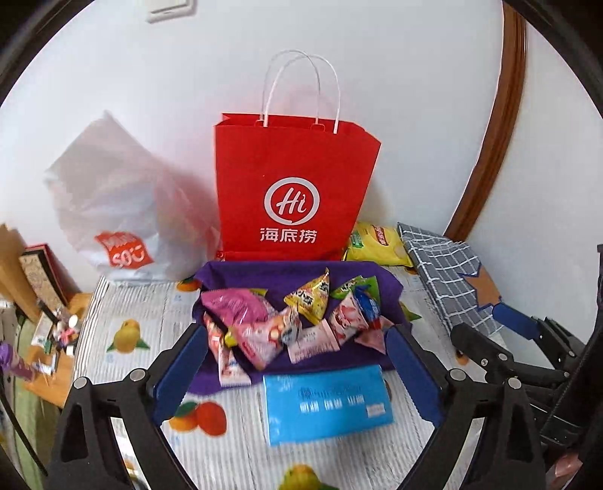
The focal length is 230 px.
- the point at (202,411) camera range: 245 millimetres
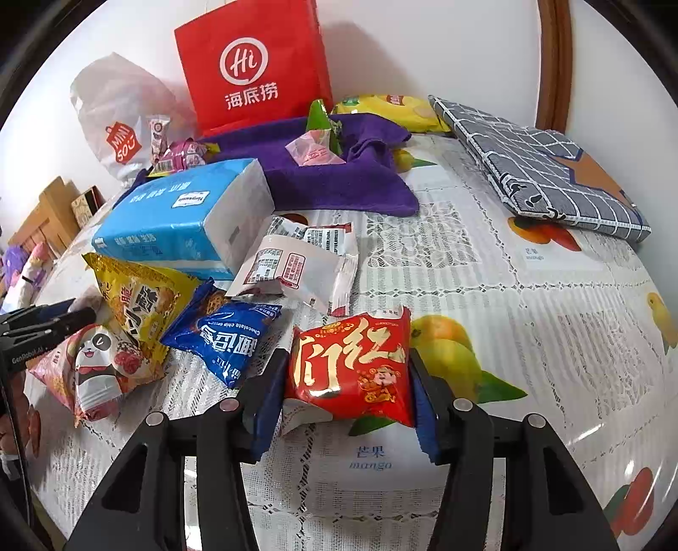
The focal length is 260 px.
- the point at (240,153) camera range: 338 millimetres
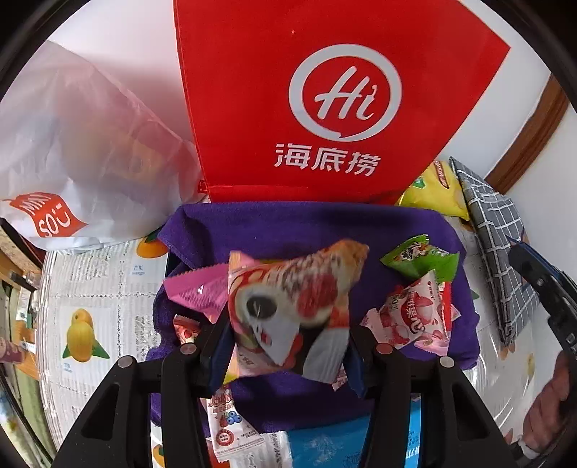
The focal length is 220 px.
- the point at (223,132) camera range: 147 millimetres
